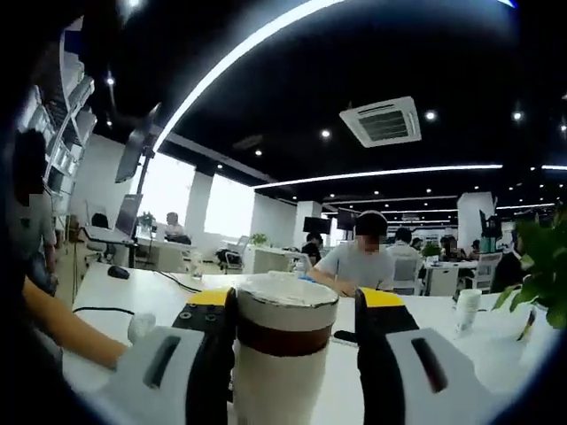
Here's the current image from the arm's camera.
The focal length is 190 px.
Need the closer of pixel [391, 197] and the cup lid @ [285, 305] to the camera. The cup lid @ [285, 305], it seems.
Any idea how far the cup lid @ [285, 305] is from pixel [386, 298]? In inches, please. About 2.2 in apart.
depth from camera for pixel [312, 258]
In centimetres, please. 229.1 cm from the camera.
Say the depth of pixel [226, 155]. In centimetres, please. It's roughly 418.9 cm from the lens.
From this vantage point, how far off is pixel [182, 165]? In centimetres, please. Close to 408.2 cm.
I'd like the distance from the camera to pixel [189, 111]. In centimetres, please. Its depth is about 262.5 cm.
